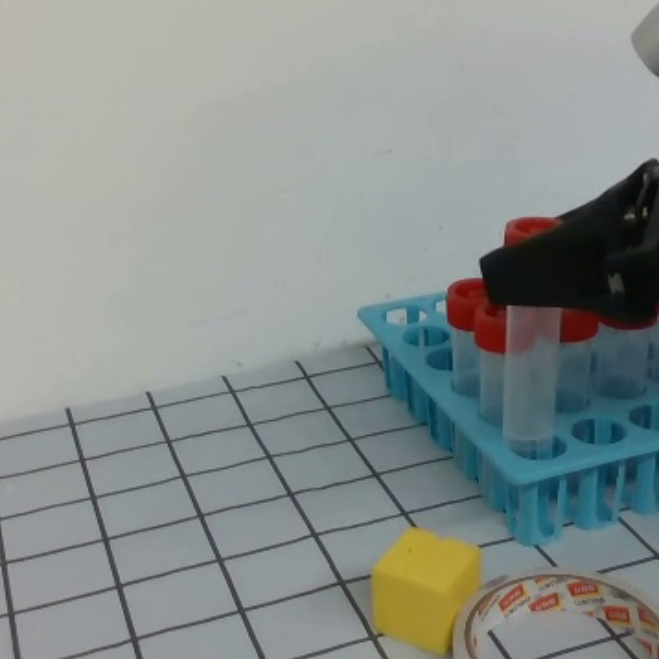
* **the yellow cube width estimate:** 3.9 cm.
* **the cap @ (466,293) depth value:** 56.0 cm.
